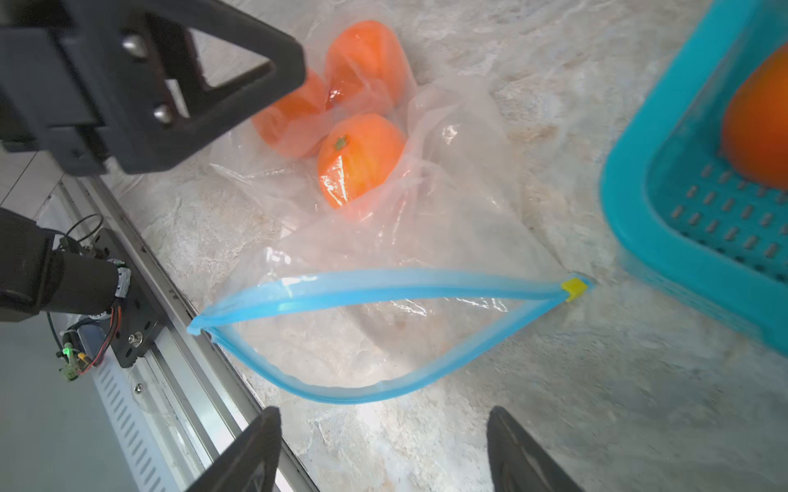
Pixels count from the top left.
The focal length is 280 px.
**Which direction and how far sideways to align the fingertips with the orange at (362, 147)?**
Left 1.7 cm

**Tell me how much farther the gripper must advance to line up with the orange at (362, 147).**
16.2 cm

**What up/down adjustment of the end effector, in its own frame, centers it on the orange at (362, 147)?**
Up 6.5 cm

